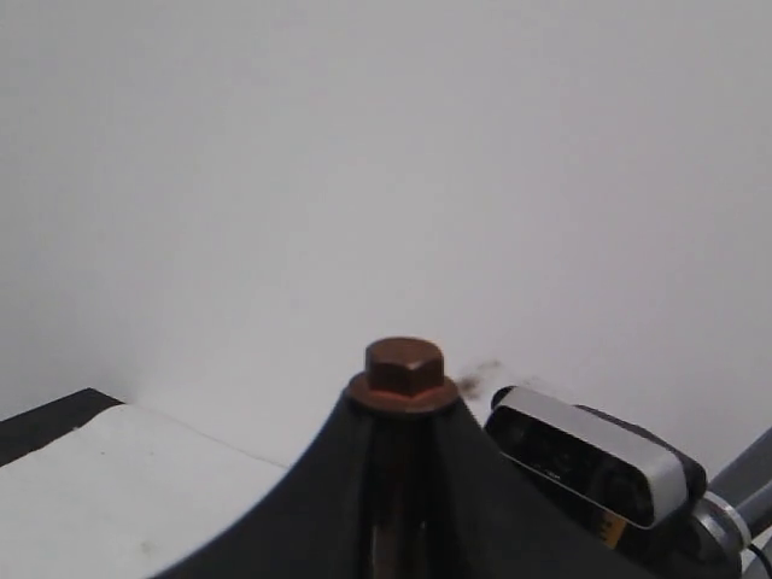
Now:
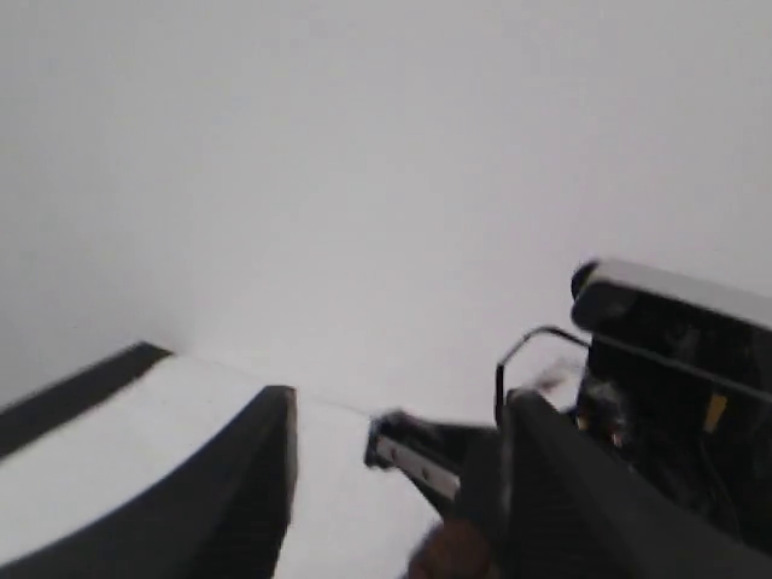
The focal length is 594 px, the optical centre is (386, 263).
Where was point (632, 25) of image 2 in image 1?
[574, 114]
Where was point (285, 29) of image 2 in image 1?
[254, 79]
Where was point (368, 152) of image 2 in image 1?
[324, 202]
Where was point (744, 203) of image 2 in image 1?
[667, 284]
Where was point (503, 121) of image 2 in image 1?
[453, 186]
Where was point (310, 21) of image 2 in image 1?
[279, 74]
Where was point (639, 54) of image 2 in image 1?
[579, 140]
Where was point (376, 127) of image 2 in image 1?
[334, 179]
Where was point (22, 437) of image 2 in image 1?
out of view
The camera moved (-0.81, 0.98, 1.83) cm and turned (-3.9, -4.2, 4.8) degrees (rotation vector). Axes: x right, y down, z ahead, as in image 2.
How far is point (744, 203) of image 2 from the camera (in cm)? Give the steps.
In image 1: (667, 284)
Lens distortion: small
With the camera's turn undone = (667, 284) rotated by (3.9, 4.2, -4.8) degrees = (722, 217)
Shift in x = 722 - 744 = -22 px
Pixels from centre = 722 - 386 = 336 px
Depth = (focal length × move right - pixels from centre × move ahead) / shift = (594 × (-0.81) - 336 × 1.83) / (-22) = (-481.14 - 614.88) / (-22) = -1096.02 / (-22) = 49.8 cm
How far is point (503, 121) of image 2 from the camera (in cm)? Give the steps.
In image 1: (453, 186)
Lens distortion: small
With the camera's turn undone = (453, 186) rotated by (3.9, 4.2, -4.8) degrees = (490, 136)
Shift in y = 136 - 121 = 15 px
Pixels from centre = 136 - 263 = -127 px
Depth = (focal length × move down - pixels from centre × move ahead) / shift = (594 × 0.98 - (-127) × 1.83) / 15 = (582.12 - (-232.41)) / 15 = 814.53 / 15 = 54.3 cm
